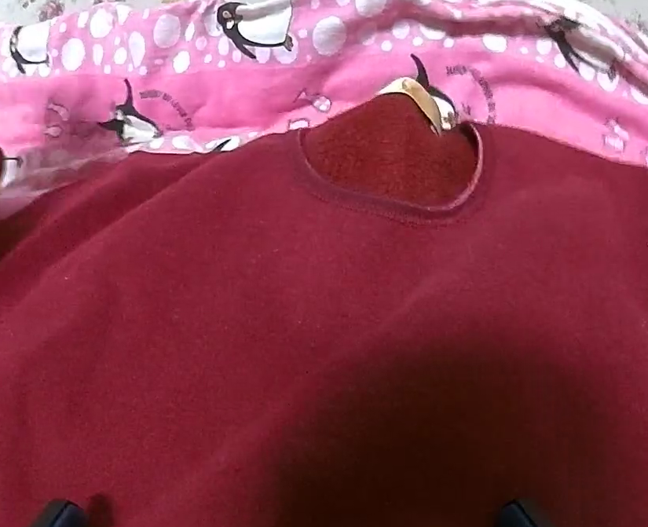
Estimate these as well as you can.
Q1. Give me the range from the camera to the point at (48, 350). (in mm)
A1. 130

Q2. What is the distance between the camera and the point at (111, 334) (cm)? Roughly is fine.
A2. 14

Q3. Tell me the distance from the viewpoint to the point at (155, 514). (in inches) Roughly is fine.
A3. 4

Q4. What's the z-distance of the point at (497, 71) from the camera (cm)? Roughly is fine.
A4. 25

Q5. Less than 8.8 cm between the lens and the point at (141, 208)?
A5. no

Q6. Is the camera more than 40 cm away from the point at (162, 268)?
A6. no

